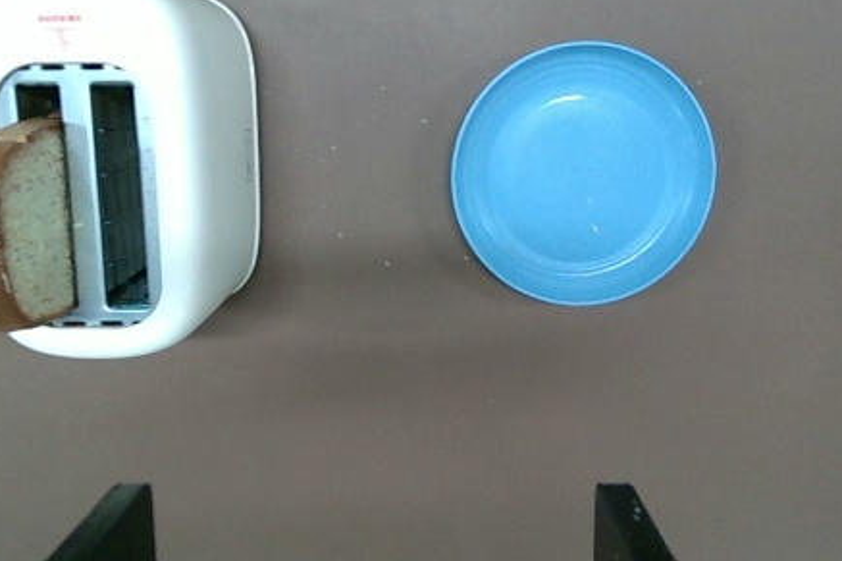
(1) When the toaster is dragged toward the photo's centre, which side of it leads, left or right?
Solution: Right
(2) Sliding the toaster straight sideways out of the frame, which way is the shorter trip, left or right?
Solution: Left
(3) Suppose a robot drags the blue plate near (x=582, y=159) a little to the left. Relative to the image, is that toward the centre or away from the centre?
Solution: Toward the centre
